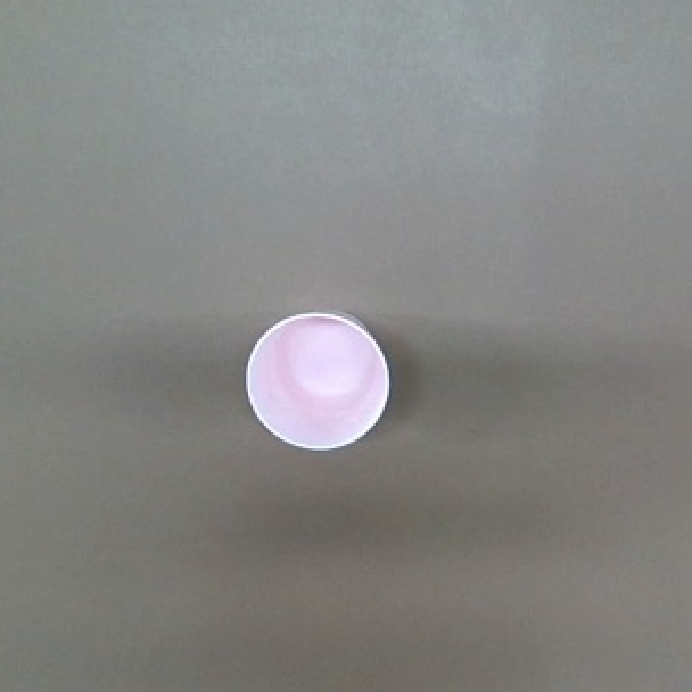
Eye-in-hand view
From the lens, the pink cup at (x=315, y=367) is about 54.9 centimetres away.
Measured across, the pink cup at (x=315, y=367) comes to 8.2 centimetres.
